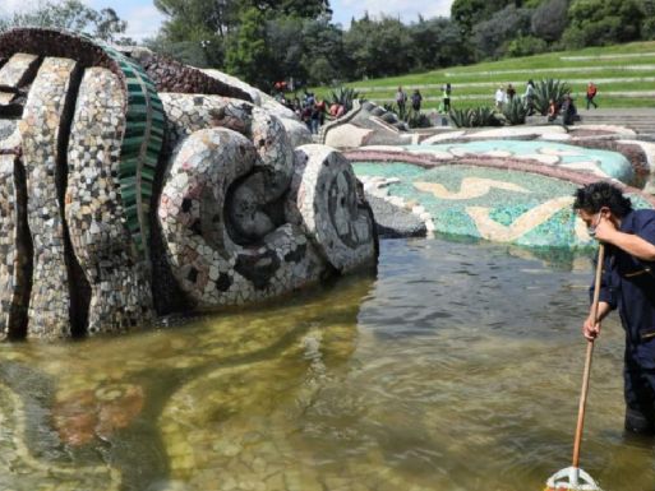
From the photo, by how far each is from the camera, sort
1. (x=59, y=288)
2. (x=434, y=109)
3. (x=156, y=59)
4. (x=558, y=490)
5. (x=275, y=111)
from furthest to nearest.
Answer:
(x=434, y=109), (x=275, y=111), (x=156, y=59), (x=59, y=288), (x=558, y=490)

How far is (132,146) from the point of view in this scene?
4.74 metres

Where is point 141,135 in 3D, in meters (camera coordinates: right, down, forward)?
(-1.19, -0.70, 4.79)

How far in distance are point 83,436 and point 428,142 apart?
11.9 metres

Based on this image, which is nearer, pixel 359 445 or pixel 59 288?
pixel 359 445

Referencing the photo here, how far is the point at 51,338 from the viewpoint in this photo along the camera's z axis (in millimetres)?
4640

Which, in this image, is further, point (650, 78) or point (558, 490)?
point (650, 78)

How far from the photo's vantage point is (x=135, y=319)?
482cm

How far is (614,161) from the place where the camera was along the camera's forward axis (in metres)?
10.6

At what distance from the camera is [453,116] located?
1838 centimetres

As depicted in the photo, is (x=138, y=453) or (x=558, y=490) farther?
(x=138, y=453)

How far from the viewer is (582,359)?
4.37 m

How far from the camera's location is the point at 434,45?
49659mm

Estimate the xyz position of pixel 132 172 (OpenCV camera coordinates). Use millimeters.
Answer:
(-1237, -461, 4737)

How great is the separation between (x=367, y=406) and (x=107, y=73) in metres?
2.80

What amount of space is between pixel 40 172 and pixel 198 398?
182 cm

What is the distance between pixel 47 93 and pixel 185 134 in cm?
92

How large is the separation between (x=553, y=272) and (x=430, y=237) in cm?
177

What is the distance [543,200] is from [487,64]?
30.5m

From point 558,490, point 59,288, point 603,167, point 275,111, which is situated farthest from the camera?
point 603,167

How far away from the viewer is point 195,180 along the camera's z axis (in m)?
4.87

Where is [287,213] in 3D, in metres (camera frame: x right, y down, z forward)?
(-0.30, -0.24, 5.72)

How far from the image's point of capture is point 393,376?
4149mm
